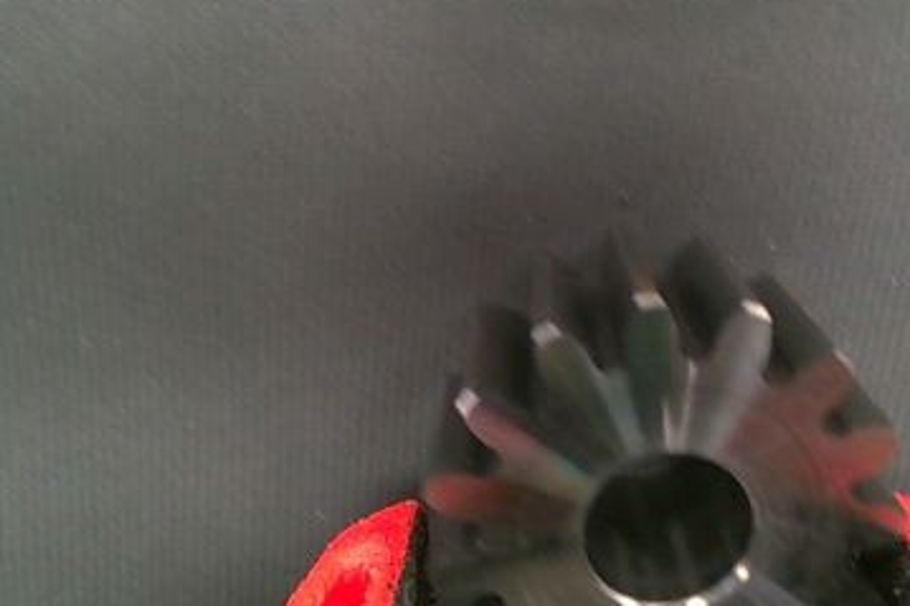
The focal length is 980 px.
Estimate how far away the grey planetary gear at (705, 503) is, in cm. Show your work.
True size ≈ 3.8 cm
Edge pixels: (449, 420), (861, 555)
Apparent size = sqrt((861 - 449)^2 + (555 - 420)^2) = 434 px
Distance = focal length * true size / apparent size = 980 * 3.8 / 434 = 8.6 cm
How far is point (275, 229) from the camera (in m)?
0.10
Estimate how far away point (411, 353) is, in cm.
10.5
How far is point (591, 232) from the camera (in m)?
0.10
